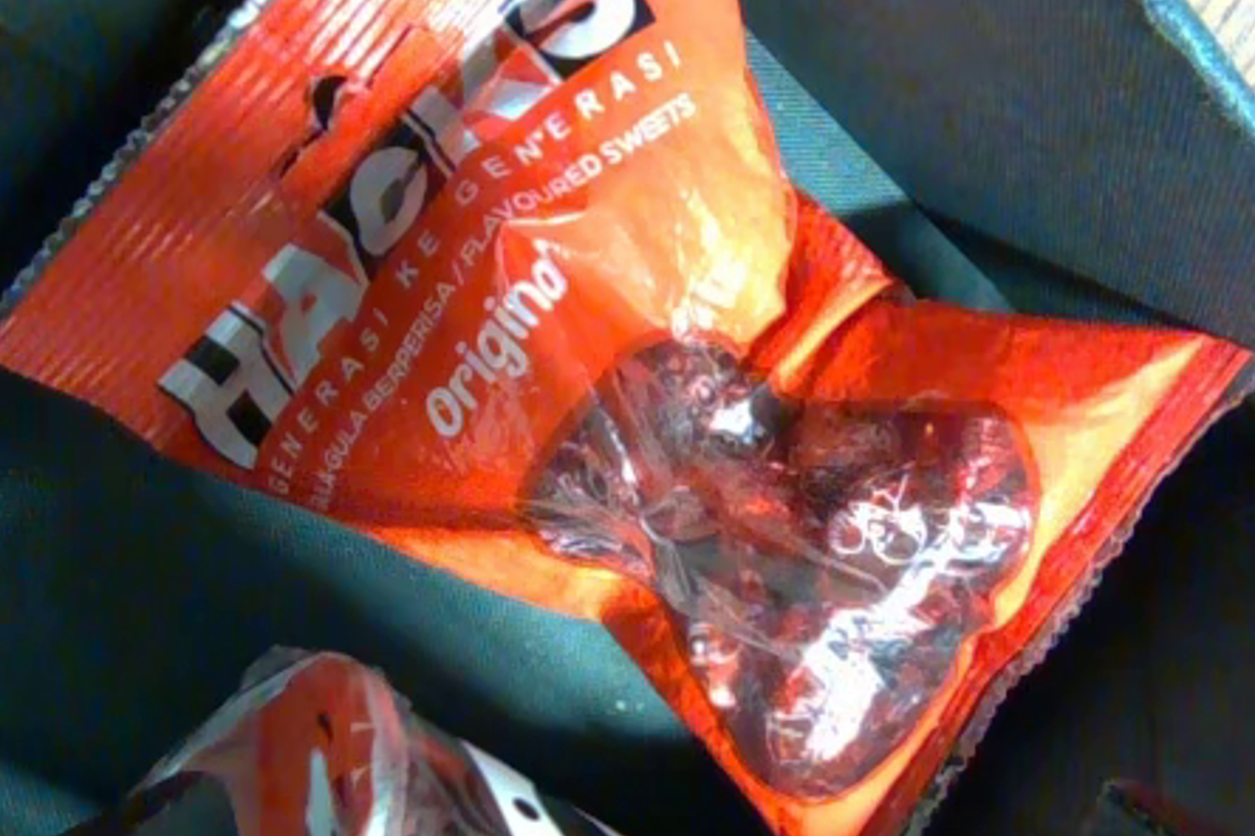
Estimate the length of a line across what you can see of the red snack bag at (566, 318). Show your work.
True size ≈ 13.6 cm
Endpoints: (200, 67), (1043, 647)
Size in the image = √((1043 - 200)² + (647 - 67)²) = 1023 px
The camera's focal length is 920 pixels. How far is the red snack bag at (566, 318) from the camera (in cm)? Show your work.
Distance = focal length × true size / size in the image = 920 × 13.6 / 1023 = 12.2 cm
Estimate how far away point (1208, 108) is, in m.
0.094
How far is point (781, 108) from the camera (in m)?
0.156
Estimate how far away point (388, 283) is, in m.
0.117
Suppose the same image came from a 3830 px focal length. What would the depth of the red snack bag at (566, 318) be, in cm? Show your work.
Distance = focal length × true size / size in the image = 3830 × 13.6 / 1023 = 50.9 cm
